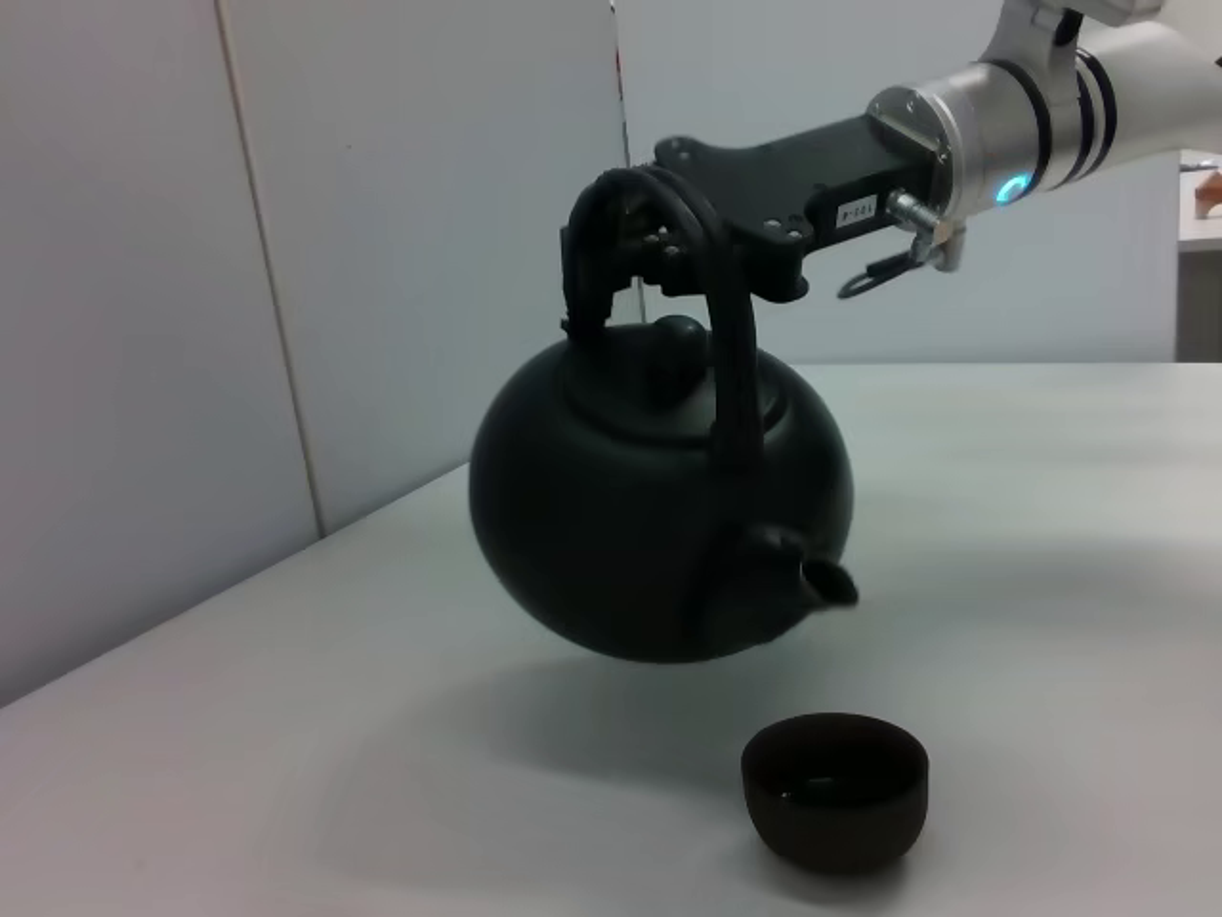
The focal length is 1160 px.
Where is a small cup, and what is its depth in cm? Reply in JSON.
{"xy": [837, 789], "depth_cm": 34.6}
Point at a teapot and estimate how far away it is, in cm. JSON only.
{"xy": [659, 507], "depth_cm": 32.9}
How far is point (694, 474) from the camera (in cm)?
33.1
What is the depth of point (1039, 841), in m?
0.325
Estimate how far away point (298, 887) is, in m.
0.348
